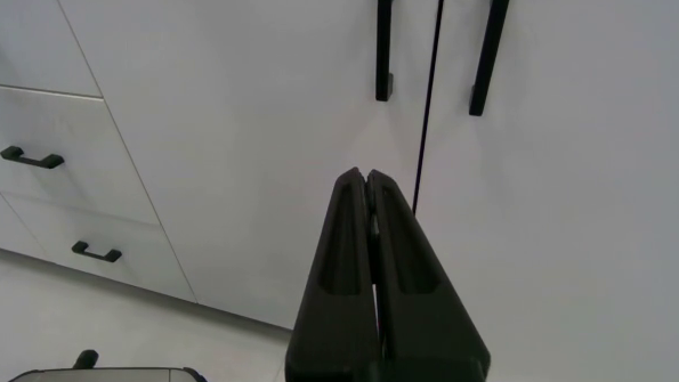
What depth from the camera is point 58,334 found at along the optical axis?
0.785 m

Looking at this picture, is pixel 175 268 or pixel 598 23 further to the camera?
pixel 175 268

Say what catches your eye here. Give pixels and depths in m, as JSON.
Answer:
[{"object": "cabinet doors", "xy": [239, 122], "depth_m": 0.412}]

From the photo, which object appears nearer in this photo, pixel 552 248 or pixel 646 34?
pixel 646 34

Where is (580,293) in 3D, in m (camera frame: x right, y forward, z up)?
(0.266, 0.408, -0.114)

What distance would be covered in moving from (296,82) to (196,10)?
0.365 feet

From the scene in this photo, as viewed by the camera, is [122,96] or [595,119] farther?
[122,96]

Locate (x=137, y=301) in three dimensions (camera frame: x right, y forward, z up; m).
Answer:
(-0.450, 0.830, -0.248)

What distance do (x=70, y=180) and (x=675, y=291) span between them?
805 millimetres

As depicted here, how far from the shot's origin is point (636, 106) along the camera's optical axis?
0.283m

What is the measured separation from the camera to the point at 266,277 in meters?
0.587

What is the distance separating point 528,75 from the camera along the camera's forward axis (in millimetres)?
290

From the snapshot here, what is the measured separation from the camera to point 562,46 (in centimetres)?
27.1

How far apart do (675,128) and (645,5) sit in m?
0.102

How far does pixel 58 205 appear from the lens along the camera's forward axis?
0.649 metres

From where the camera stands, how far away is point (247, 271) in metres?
0.591

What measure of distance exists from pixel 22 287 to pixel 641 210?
118.1 centimetres

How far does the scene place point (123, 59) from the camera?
407 millimetres
